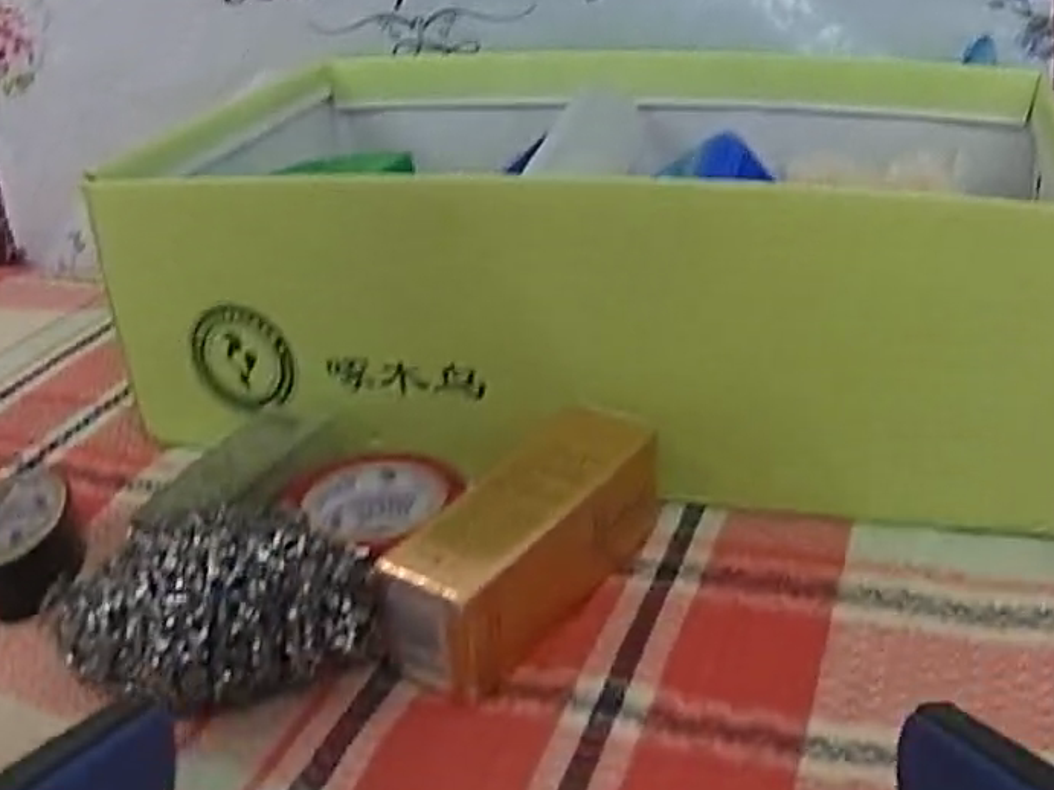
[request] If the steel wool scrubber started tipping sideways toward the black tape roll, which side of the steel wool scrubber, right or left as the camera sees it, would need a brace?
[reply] left
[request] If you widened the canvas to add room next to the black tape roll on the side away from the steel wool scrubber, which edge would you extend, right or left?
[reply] left
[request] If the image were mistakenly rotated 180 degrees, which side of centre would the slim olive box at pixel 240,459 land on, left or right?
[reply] right
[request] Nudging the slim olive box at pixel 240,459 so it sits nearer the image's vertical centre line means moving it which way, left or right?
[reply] right
